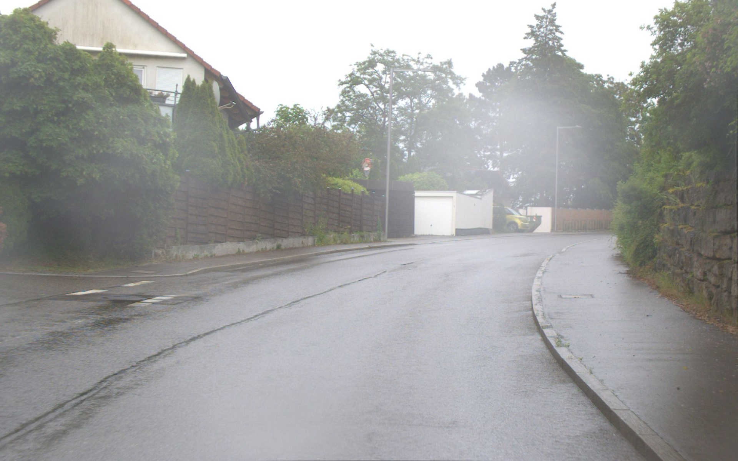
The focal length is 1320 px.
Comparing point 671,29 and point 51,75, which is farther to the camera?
point 51,75

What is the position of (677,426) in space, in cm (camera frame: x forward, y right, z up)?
(934, 220, -141)

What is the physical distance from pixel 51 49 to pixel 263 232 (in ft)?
49.6

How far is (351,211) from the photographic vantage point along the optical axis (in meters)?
53.4

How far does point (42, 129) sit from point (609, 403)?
18700 millimetres

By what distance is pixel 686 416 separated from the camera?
953 cm

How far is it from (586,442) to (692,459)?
1.31 meters

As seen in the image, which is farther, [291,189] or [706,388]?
[291,189]

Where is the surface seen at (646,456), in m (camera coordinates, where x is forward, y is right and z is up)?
(8.48, 1.80, -1.48)

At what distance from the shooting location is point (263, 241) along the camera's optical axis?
40397mm

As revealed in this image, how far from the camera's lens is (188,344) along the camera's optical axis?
15.0 meters

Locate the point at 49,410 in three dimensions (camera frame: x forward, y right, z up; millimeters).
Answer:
(10105, -2431, -1409)

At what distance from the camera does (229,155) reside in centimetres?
3655

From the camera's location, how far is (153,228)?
30.9 metres

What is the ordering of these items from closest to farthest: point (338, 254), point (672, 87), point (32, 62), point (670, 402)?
1. point (670, 402)
2. point (672, 87)
3. point (32, 62)
4. point (338, 254)

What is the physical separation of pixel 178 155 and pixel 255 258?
280 inches

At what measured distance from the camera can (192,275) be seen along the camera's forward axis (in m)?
28.6

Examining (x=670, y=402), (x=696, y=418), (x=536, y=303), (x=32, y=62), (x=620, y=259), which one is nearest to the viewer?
(x=696, y=418)

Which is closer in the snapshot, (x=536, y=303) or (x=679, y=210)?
(x=536, y=303)

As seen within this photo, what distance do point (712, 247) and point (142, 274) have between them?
12235 millimetres

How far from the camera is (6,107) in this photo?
2749 centimetres

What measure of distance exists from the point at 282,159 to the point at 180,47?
20.7 ft

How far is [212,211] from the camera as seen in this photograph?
35790mm
